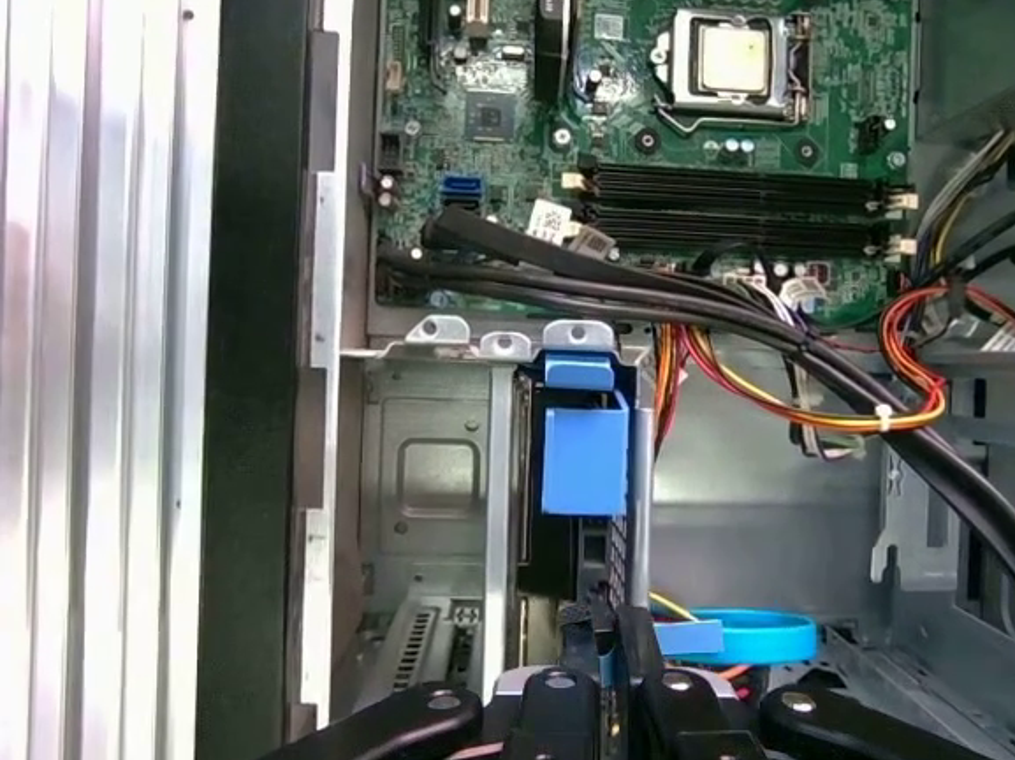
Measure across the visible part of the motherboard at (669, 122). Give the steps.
Physical size ≈ 24.6 cm
Edges: (379, 120), (910, 125)
Size in the image = √((910 - 379)² + (125 - 120)²) = 531 px
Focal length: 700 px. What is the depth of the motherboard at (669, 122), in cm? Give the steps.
Depth = focal length · physical size / size in the image = 700 · 24.6 / 531 = 32.4 cm
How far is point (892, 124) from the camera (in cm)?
31.5
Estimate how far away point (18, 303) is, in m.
0.31
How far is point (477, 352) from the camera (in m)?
0.17
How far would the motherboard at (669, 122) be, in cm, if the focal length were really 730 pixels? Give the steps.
Depth = focal length · physical size / size in the image = 730 · 24.6 / 531 = 33.8 cm
